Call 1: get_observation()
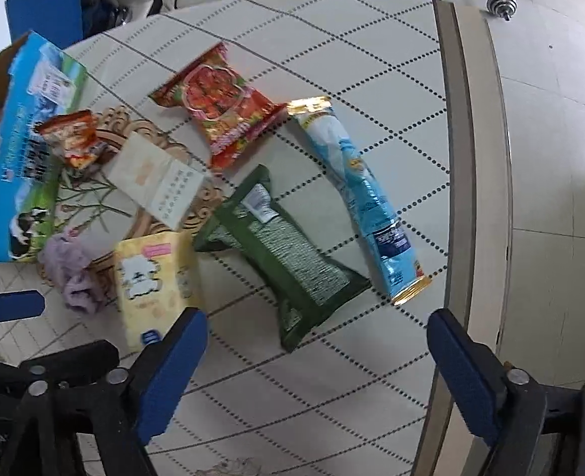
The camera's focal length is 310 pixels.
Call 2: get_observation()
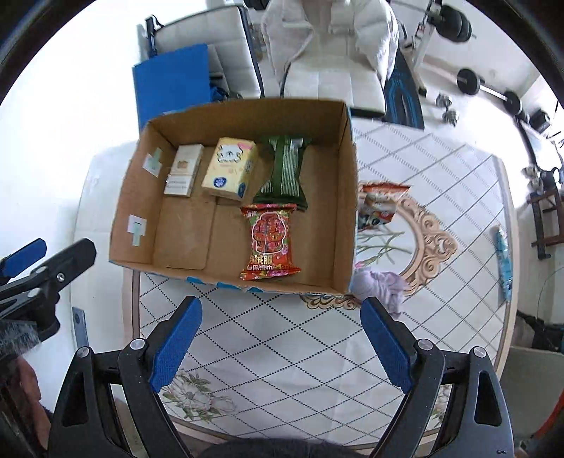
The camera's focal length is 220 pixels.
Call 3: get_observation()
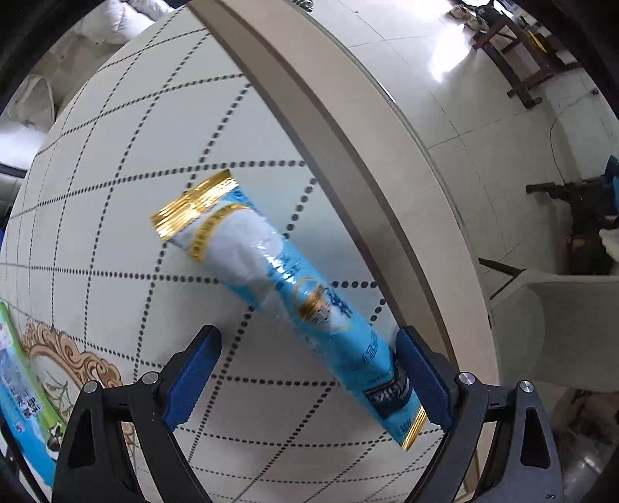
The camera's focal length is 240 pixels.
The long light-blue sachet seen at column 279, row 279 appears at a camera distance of 0.09 meters.
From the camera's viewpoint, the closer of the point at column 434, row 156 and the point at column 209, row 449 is the point at column 209, row 449.
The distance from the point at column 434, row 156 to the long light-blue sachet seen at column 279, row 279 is 0.96 meters.
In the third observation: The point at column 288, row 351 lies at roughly 0.11 meters from the camera.
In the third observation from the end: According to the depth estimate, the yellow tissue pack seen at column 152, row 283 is 0.22 meters from the camera.
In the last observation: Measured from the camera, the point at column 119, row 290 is 0.11 meters away.
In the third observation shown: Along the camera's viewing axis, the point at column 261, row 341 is 0.11 meters out.
